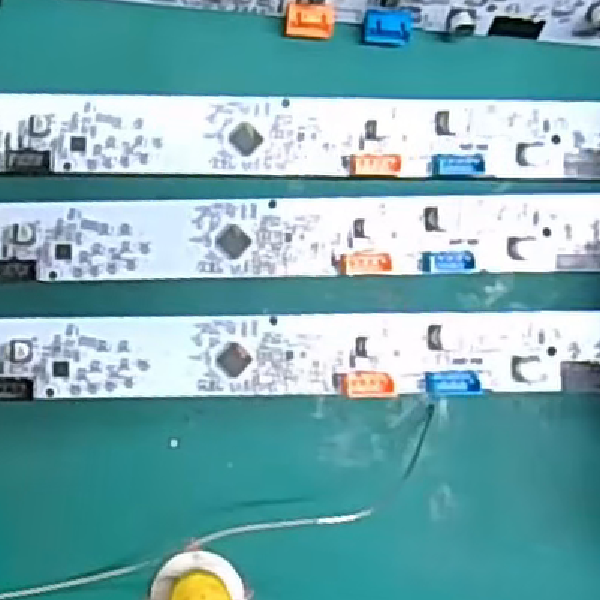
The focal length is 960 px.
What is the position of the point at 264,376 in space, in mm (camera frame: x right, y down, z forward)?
(-10, 20, 262)

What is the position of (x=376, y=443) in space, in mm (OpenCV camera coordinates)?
(20, 39, 277)

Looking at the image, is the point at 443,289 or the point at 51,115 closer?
the point at 51,115

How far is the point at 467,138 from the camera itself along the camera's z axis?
27.1 centimetres

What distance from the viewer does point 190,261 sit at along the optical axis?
0.260 m

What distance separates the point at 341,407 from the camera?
27.6 centimetres

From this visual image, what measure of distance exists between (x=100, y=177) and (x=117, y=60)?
0.129 ft

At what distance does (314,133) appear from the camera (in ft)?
0.869

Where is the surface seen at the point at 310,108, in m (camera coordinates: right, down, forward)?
(0.003, -0.053, 0.264)

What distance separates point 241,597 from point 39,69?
15.9 cm

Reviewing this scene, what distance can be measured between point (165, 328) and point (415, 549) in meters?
0.092

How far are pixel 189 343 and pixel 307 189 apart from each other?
0.054 meters

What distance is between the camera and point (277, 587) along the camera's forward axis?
275 mm

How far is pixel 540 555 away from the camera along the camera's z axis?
0.284m

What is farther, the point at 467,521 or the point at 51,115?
the point at 467,521

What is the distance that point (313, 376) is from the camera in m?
0.264

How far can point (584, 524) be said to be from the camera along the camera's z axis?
28.5cm

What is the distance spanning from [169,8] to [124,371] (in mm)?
105

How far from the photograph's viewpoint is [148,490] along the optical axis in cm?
26.6

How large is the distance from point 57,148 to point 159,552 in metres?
0.113
